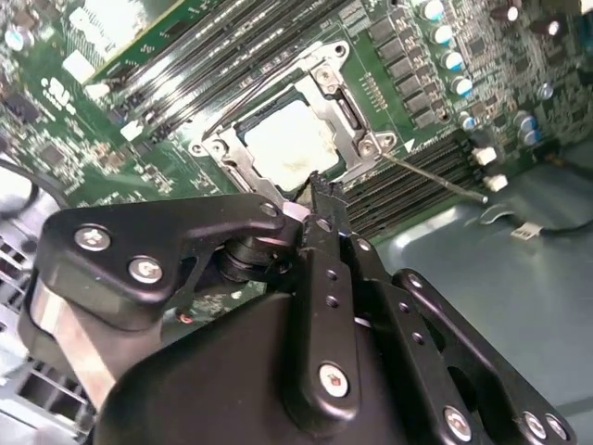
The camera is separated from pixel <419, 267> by 22 centimeters.
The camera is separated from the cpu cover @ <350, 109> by 20 centimeters.
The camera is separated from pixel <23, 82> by 19 centimeters.
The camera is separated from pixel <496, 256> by 19 centimeters.
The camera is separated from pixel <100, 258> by 7 centimeters.
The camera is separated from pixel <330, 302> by 8 centimeters.
